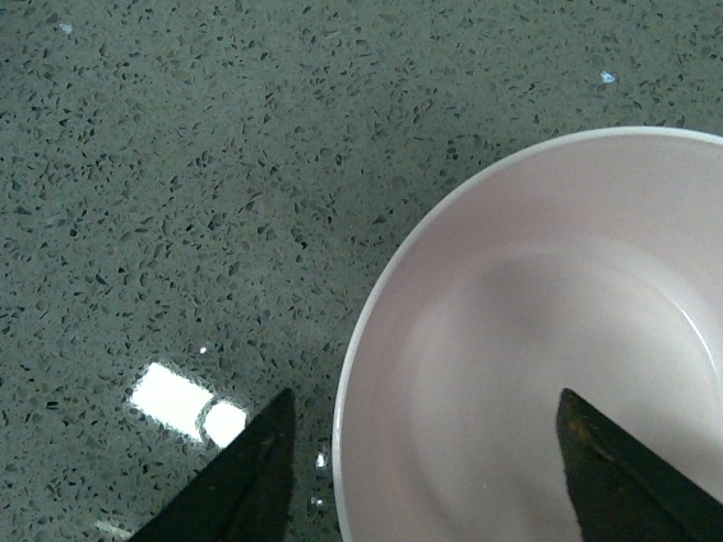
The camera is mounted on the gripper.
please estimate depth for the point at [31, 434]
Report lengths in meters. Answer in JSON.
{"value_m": 0.128}
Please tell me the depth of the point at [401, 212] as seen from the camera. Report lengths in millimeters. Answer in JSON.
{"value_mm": 138}
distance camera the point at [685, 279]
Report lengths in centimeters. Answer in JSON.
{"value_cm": 12.5}
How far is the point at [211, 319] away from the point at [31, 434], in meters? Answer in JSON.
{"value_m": 0.053}
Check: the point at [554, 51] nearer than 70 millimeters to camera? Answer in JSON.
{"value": false}
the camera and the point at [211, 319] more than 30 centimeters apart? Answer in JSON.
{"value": false}
